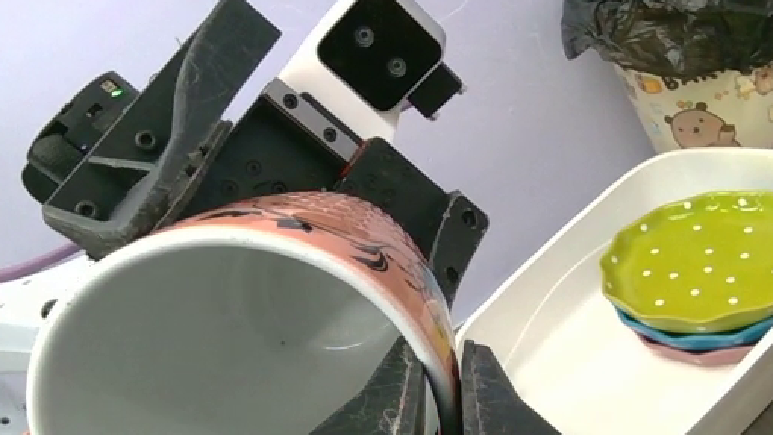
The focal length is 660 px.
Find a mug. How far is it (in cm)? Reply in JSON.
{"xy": [223, 331], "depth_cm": 16.9}
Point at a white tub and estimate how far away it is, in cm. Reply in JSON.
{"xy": [638, 406], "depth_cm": 56.6}
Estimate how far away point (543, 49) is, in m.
0.782
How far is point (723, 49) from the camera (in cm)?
57.7
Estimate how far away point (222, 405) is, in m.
0.167
